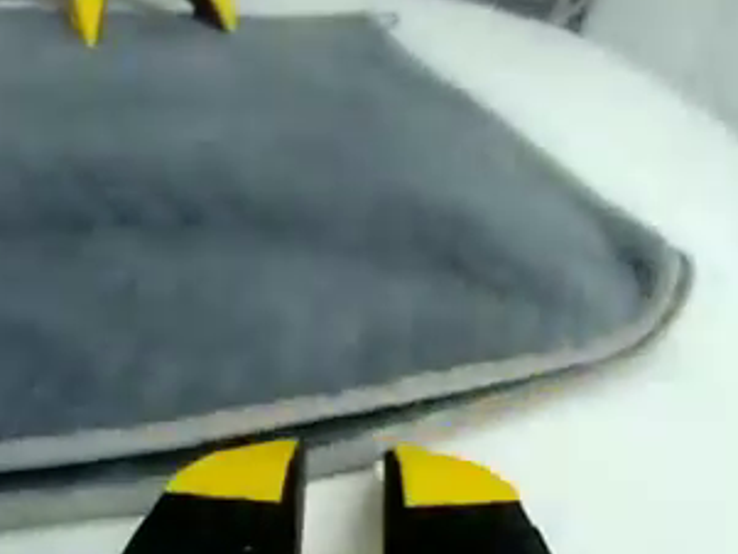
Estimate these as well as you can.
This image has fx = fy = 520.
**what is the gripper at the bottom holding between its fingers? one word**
nothing

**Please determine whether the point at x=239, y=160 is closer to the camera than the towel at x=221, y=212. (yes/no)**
no

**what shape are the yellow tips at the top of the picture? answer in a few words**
pointed, like narrow triangles

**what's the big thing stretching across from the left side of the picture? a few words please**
a folded grey-blue cloth

